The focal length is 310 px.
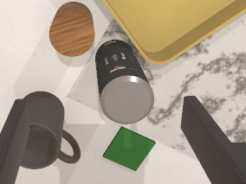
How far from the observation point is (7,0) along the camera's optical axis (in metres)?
0.377

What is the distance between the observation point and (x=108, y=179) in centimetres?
51.6

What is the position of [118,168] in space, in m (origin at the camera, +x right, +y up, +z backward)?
(-0.008, -0.122, -0.509)

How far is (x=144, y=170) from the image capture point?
515 millimetres

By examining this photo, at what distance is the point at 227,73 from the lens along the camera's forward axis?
45.6 cm

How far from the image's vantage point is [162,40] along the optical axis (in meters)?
0.421

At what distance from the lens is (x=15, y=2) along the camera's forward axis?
1.243ft

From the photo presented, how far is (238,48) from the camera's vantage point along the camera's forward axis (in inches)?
17.38

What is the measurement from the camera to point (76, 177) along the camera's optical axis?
19.98 inches

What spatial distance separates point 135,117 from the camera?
314mm
